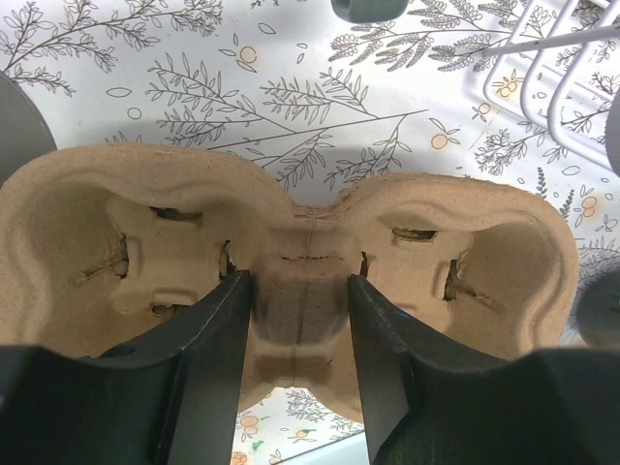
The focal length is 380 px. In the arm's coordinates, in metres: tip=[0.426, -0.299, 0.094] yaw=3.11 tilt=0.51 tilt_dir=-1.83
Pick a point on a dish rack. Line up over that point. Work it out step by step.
Dish rack: at (569, 82)
Spot straight below the gripper: (299, 281)
Error right in the image ~ 0.083 m
Error up in the image ~ 0.073 m
Image right, in the arm's axes = (cos(yaw), sin(yaw)) = (cos(3.11), sin(3.11)) = (-1.000, 0.032)
Image up, in the arm's axes = (-sin(yaw), cos(yaw)) = (-0.032, -1.000)
Move = error right * image right + error up * image up = 0.083 * (-1.000, 0.032) + 0.073 * (-0.032, -1.000) = (-0.085, -0.070) m
Goal = tip + move = (0.426, -0.299) + (-0.085, -0.070) = (0.341, -0.369) m
Length of the move = sqrt((-0.085)**2 + (-0.070)**2) = 0.110 m
Lined up to begin with (within 0.02 m)? 0.110 >= 0.02, so no
